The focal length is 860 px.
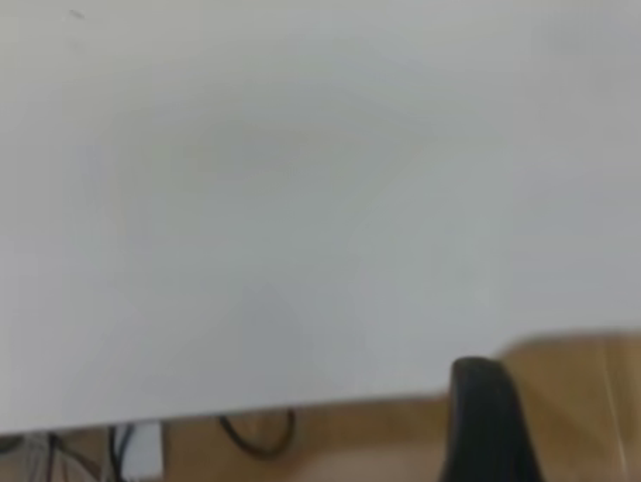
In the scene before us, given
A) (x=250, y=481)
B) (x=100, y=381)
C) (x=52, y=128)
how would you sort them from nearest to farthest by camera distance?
1. (x=100, y=381)
2. (x=52, y=128)
3. (x=250, y=481)

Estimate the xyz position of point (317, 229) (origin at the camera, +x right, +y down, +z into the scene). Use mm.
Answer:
(-2, -7, 482)

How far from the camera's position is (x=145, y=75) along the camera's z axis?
504 millimetres

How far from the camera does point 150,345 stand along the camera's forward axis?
46.3 centimetres

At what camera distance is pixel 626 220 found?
1.597 feet

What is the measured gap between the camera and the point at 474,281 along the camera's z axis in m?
0.476

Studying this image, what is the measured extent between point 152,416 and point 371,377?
0.116 m

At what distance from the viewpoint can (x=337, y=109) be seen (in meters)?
0.501

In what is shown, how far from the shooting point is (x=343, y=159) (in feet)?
1.618

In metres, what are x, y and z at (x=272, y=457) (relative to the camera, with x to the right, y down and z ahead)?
(-0.071, 0.324, 1.303)

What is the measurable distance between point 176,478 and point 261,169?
91.5 cm

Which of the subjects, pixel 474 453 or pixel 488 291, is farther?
pixel 488 291

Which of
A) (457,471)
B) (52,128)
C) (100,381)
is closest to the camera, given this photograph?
(457,471)

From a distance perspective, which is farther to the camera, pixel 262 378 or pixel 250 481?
pixel 250 481

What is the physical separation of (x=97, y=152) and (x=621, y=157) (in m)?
0.300

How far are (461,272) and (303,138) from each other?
11.8 centimetres

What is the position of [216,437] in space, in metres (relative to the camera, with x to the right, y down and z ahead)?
(-0.156, 0.296, 1.313)

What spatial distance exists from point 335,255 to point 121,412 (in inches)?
5.49

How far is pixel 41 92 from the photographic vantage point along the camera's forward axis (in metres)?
0.500

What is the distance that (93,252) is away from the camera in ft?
1.561

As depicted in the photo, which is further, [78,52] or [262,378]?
[78,52]

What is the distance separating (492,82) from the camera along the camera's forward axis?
50.8 centimetres

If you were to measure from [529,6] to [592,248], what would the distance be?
15.5 cm
